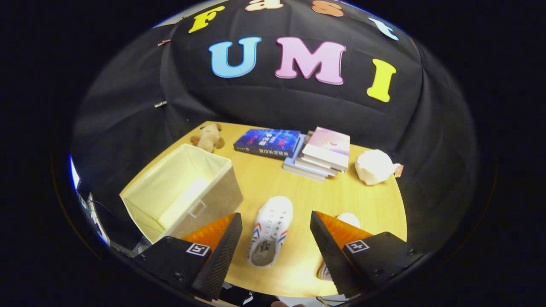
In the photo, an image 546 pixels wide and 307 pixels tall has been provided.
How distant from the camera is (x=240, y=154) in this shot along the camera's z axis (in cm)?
58.5

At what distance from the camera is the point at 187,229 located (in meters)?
0.194

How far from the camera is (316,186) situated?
1.481 feet

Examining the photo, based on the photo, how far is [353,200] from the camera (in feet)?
1.283

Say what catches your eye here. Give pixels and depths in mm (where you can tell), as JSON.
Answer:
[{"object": "white shoe", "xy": [270, 232]}, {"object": "table", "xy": [375, 204], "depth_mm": 363}, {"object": "storage box", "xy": [184, 194], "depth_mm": 378}]

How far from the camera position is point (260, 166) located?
0.527m

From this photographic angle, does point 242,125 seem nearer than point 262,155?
No

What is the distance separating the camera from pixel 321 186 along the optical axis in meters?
0.450

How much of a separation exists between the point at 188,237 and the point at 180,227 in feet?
0.522

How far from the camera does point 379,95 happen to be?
0.550 meters

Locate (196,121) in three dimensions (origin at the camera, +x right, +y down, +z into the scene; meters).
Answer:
(-0.635, -0.337, 0.939)

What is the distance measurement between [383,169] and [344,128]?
1.482ft

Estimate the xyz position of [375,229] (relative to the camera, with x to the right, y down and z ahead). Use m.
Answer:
(0.295, 0.241, 0.288)

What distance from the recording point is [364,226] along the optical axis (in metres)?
0.304

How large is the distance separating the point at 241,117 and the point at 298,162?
0.582m

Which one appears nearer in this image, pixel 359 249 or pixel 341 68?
pixel 359 249

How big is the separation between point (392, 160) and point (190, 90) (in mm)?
1631

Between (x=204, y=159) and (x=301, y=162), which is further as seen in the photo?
(x=301, y=162)
